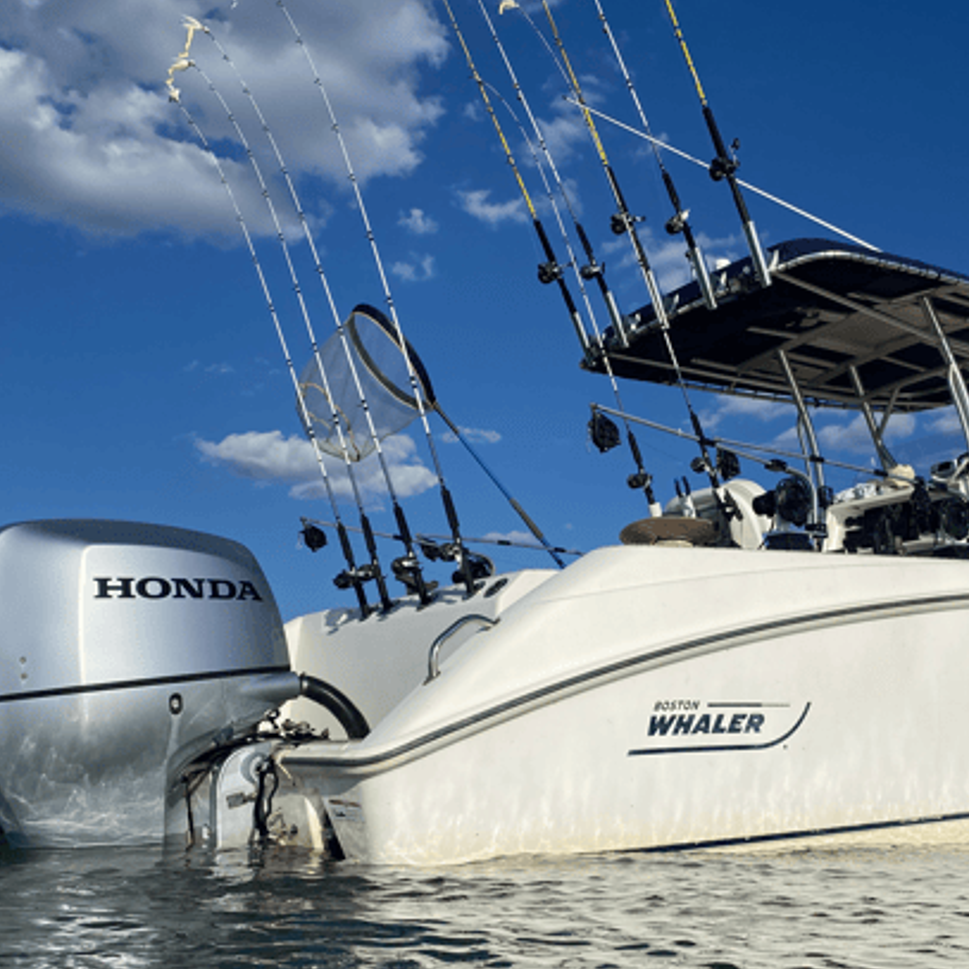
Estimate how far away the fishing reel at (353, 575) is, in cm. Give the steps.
Edge pixels: (334, 586), (378, 573)
True span ≈ 22.9 cm
Span in the image = √((378 - 334)² + (586 - 573)²) = 46 px
Focal length ≈ 1020 px
Depth = focal length · true span / span in the image = 1020 · 22.9 / 46 = 507.8 cm
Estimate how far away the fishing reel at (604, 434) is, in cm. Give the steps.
Edge pixels: (599, 411), (600, 452)
True span ≈ 21.9 cm
Span in the image = √((600 - 599)² + (452 - 411)²) = 41 px
Depth = focal length · true span / span in the image = 1020 · 21.9 / 41 = 544.8 cm
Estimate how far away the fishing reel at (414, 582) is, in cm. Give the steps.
Edge pixels: (394, 558), (429, 601)
True span ≈ 26.2 cm
Span in the image = √((429 - 394)² + (601 - 558)²) = 55 px
Depth = focal length · true span / span in the image = 1020 · 26.2 / 55 = 485.9 cm
